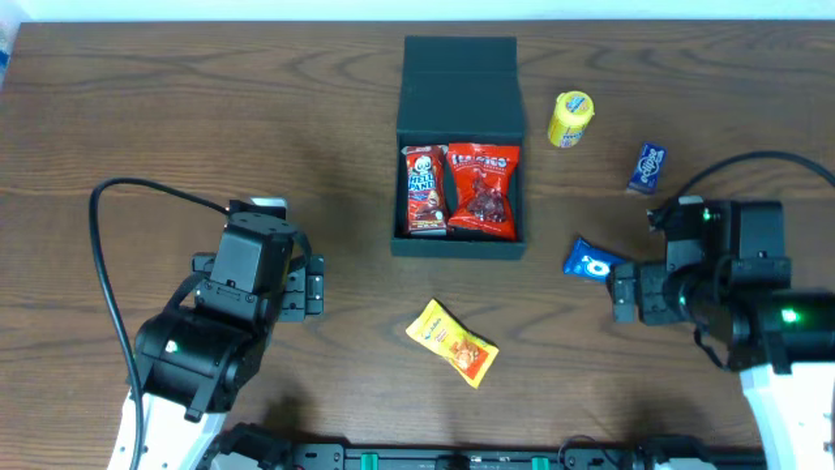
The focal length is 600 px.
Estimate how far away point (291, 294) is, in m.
0.625
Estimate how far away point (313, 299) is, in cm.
65.1
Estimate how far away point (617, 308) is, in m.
0.652
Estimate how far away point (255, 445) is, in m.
0.693
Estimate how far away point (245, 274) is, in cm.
48.6
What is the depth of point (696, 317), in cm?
56.9
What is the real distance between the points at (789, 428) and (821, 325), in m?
0.081
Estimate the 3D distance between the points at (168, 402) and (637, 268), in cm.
47.0
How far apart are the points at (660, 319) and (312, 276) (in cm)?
37.3
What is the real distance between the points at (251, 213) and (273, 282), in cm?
6.9
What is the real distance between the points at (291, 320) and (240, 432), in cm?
17.9
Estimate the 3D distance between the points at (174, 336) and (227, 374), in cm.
4.9
